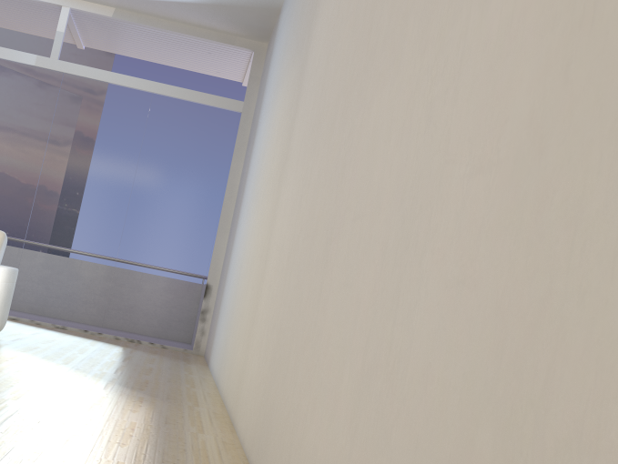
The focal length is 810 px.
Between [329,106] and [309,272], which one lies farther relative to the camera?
[329,106]

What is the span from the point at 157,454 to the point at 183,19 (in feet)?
21.5

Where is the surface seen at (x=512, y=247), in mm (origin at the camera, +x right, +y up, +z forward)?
(287, -22, 1150)

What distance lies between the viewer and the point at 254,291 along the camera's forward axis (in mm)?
4710

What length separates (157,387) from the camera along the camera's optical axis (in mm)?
5306

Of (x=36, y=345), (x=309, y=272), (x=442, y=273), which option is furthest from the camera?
(x=36, y=345)

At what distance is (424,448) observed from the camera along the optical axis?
52.6 inches

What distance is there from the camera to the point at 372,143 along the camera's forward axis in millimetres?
2251

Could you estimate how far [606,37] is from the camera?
39.3 inches

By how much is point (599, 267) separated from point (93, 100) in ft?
27.9

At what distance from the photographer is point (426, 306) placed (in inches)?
58.3

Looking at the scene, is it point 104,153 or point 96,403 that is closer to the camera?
point 96,403

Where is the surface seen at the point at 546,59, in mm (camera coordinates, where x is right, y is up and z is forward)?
(341, 248, 1168)

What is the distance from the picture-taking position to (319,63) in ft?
12.6

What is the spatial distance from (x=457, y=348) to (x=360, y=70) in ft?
5.18

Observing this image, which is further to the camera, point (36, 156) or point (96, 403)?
point (36, 156)

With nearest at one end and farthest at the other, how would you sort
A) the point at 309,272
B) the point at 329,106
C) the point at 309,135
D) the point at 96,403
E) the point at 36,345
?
the point at 309,272
the point at 329,106
the point at 309,135
the point at 96,403
the point at 36,345

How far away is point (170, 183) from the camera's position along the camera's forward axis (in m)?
8.89

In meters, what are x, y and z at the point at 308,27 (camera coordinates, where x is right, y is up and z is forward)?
(-0.01, 1.22, 4.81)

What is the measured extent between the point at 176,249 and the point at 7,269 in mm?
3097

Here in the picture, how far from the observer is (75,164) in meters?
8.74

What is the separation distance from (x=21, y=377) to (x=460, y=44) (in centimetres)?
370

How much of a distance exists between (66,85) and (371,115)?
7.15m
